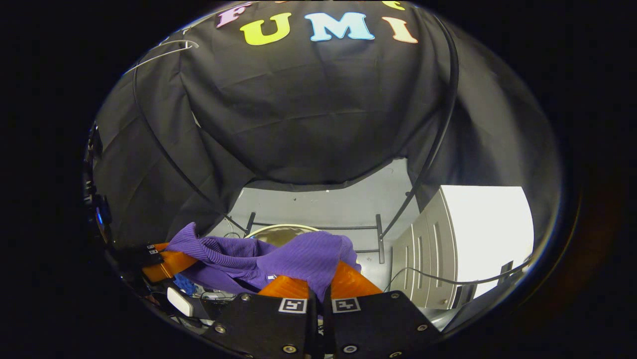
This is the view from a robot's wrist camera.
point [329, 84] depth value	74.8 centimetres.
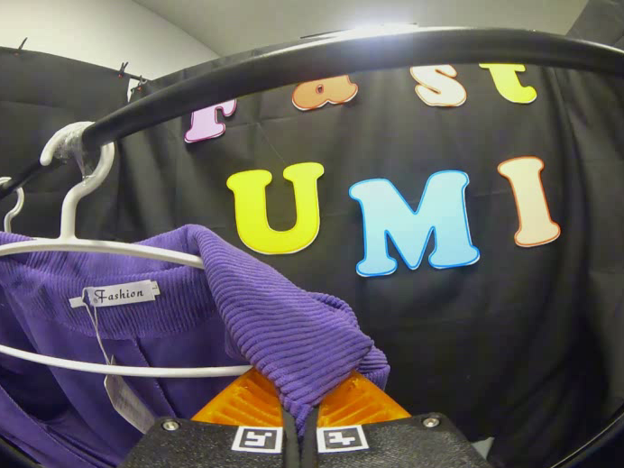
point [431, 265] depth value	81.1 centimetres.
